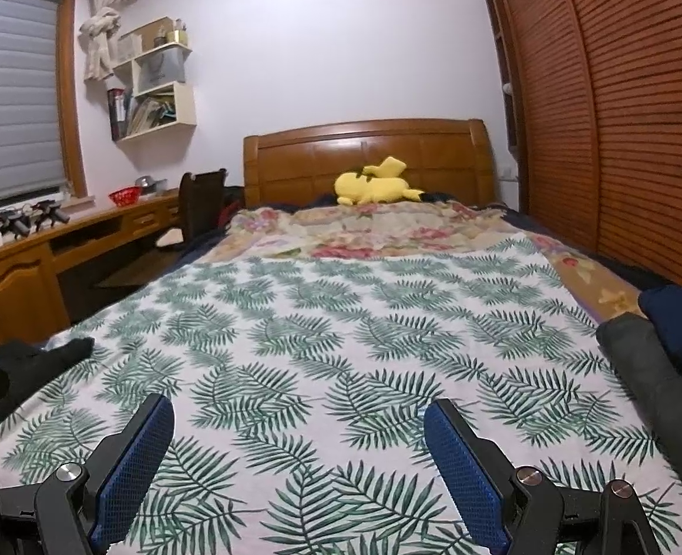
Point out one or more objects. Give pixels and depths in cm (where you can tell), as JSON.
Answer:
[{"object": "folded black garment", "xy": [37, 360], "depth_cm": 46.2}, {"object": "folded grey garment", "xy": [672, 398]}, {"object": "leaf-print sheet", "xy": [338, 334], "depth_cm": 64.5}]

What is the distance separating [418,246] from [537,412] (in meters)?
0.882

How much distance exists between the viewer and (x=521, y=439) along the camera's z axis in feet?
1.102

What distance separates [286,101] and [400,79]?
704mm

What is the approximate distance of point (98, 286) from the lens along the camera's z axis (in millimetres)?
1389

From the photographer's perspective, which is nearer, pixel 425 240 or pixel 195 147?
pixel 425 240

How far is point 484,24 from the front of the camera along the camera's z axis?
68.02 inches

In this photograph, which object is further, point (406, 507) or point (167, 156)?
point (167, 156)

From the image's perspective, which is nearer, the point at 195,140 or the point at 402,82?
the point at 402,82

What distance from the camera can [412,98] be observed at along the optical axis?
195.1 centimetres

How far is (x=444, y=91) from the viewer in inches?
75.33

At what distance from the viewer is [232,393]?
0.478 metres

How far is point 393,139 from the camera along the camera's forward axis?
1.952m

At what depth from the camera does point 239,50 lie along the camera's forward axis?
6.337 ft

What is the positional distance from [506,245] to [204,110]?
2000mm

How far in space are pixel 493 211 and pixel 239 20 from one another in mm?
1936

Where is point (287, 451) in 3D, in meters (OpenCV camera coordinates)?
(-0.054, 0.187, 0.353)

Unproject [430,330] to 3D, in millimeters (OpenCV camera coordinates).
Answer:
(161, 91, 625)
